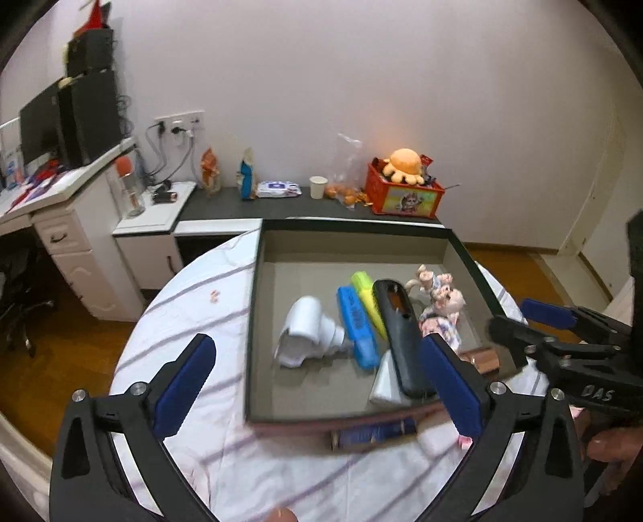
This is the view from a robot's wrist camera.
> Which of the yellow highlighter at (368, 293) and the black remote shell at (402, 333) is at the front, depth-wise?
the black remote shell
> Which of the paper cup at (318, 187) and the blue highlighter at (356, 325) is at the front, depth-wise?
the blue highlighter
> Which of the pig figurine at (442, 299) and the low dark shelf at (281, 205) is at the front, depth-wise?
the pig figurine
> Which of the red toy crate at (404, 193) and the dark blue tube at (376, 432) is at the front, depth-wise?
the dark blue tube
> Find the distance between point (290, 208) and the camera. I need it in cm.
100.3 cm
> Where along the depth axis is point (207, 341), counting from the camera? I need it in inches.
4.0 in
